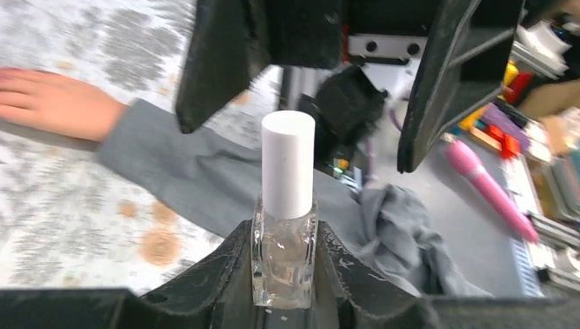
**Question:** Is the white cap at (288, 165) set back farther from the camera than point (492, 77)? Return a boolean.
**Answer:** False

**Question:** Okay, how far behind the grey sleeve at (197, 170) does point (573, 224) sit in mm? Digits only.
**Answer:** 1772

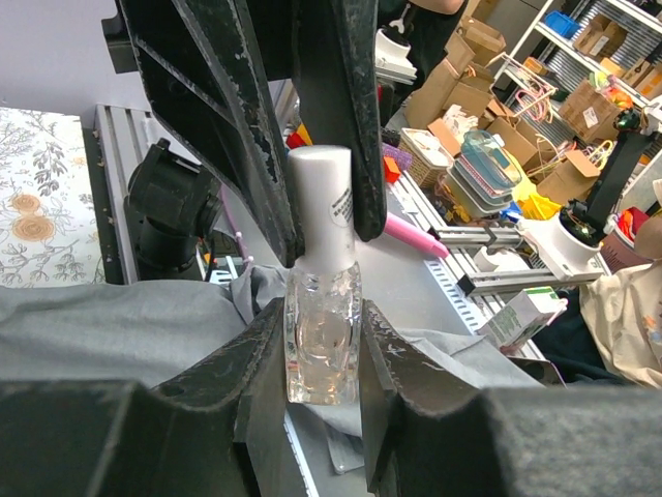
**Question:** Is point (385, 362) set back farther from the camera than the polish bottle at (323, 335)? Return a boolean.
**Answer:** False

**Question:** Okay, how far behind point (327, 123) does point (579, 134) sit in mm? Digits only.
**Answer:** 3280

